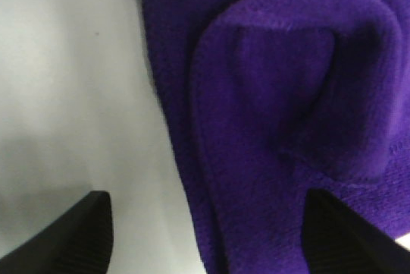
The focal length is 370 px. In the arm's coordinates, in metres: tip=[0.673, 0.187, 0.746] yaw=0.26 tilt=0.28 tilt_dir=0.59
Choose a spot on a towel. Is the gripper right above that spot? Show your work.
Towel: pixel (292, 121)
Spot straight below the gripper: (195, 197)
Error right in the picture ≈ 0.037 m
Error up in the picture ≈ 0.025 m
Picture right, in the arm's axes = (cos(yaw), sin(yaw)) = (cos(0.26), sin(0.26)) = (0.966, 0.257)
Picture up, in the arm's axes = (-sin(yaw), cos(yaw)) = (-0.257, 0.966)
Move = error right × picture right + error up × picture up = 0.037 × (0.966, 0.257) + 0.025 × (-0.257, 0.966) = (0.029, 0.034) m
Target = tip + move = (0.673, 0.187) + (0.029, 0.034) = (0.702, 0.221) m
Length of the move = √(0.029² + 0.034²) = 0.045 m
Lined up (within 0.02 m)? 0.045 ≥ 0.02, so no
